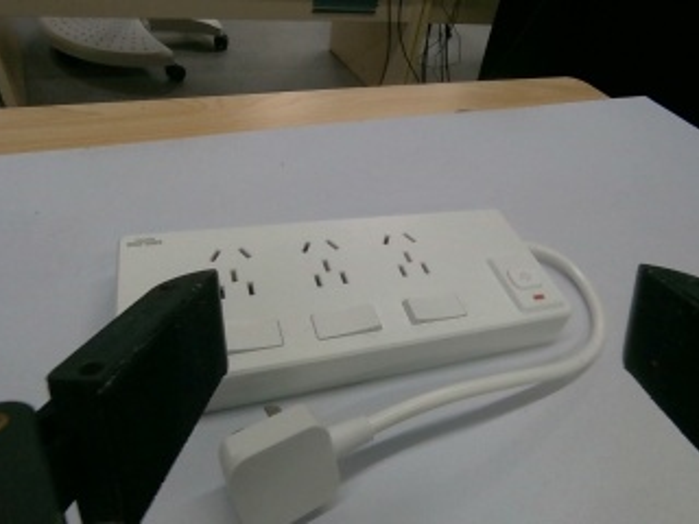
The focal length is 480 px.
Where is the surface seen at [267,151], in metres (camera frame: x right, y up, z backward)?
(-0.058, 0.079, -0.344)

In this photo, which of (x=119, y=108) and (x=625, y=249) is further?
(x=119, y=108)

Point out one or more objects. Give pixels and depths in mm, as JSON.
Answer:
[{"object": "power strip", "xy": [350, 300], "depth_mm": 221}]

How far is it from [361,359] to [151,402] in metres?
0.14

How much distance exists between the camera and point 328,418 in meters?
0.20

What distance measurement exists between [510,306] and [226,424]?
14.3 centimetres

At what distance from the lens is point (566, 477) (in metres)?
0.20

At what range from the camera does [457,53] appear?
181.6cm

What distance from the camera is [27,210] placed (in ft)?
0.88

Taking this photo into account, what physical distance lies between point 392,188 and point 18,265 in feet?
0.72

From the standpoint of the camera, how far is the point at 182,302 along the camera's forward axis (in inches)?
3.27

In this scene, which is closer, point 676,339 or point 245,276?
point 676,339

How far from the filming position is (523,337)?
0.24 metres

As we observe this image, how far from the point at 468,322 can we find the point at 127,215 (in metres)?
0.20

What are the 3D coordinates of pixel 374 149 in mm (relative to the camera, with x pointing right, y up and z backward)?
(20, 87, -368)

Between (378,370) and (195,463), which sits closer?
(195,463)

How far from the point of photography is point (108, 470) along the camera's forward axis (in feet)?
0.21

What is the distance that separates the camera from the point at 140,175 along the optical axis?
304 millimetres
